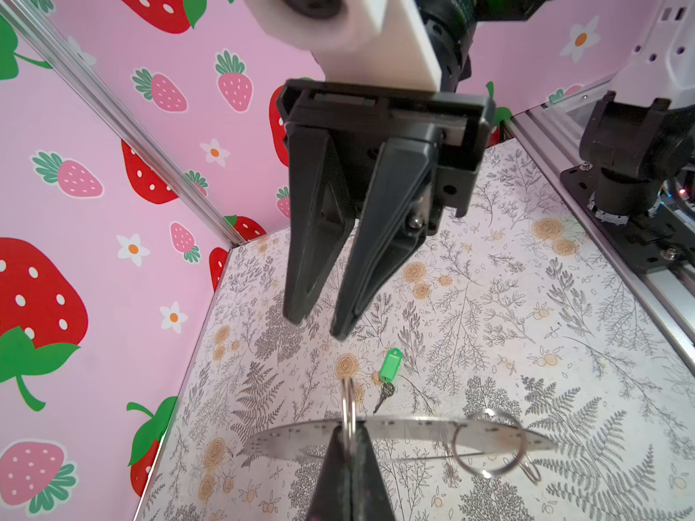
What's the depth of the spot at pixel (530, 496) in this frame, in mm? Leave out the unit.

265

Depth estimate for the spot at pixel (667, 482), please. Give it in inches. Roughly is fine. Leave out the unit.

9

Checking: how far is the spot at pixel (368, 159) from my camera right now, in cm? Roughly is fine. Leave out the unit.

14

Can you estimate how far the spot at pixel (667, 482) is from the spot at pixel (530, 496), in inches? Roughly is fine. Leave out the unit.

4

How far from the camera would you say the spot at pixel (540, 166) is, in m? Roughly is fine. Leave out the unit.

0.51

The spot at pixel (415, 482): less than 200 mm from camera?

No

